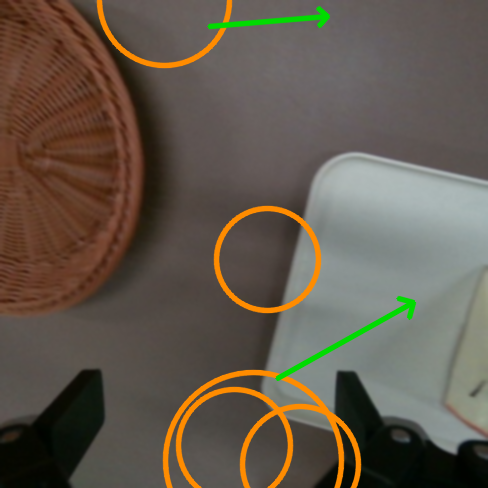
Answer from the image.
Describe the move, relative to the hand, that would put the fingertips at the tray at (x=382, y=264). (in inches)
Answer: right 5.0 inches / up 0.3 inches / forward 7.3 inches
